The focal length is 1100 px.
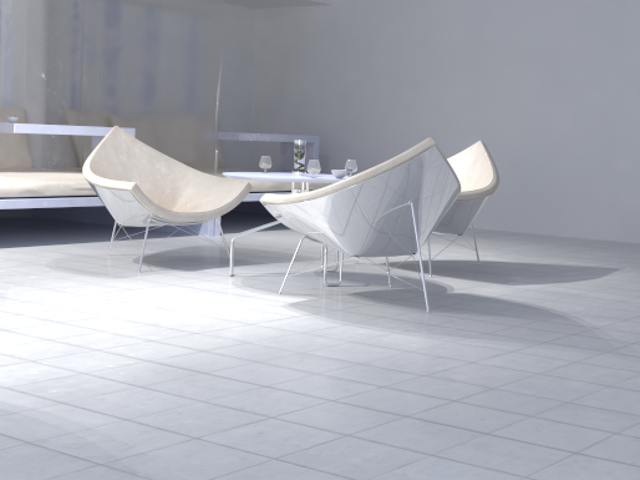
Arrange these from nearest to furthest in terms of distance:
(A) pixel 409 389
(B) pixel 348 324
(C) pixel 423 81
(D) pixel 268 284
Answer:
(A) pixel 409 389 < (B) pixel 348 324 < (D) pixel 268 284 < (C) pixel 423 81

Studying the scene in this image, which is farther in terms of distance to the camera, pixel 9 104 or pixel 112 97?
pixel 9 104

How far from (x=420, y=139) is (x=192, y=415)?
23.6ft

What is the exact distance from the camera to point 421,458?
103 inches

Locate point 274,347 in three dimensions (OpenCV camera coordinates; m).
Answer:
(-0.16, 0.37, 3.91)

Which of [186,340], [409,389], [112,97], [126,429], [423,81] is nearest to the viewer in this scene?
[126,429]

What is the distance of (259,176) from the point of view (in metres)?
5.47

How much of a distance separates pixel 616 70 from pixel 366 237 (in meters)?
4.55

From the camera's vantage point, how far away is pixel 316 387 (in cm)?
331

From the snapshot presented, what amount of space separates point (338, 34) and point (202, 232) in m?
3.26

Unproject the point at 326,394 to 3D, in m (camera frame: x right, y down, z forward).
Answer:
(0.02, 0.44, 3.22)

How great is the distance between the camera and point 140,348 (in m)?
3.81

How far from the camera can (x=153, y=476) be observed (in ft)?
7.94

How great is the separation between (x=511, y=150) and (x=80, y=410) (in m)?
6.85

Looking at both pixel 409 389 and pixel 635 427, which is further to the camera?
pixel 409 389

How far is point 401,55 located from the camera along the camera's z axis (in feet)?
32.7

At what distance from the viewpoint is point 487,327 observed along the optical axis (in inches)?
176

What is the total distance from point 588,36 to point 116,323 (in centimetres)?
576

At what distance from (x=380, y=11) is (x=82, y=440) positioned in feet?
26.0

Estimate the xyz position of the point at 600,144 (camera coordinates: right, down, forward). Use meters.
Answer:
(2.27, -0.77, 8.80)

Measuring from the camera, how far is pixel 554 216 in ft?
29.8

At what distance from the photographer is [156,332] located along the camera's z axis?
4127 millimetres

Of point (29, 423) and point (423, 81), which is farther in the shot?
point (423, 81)
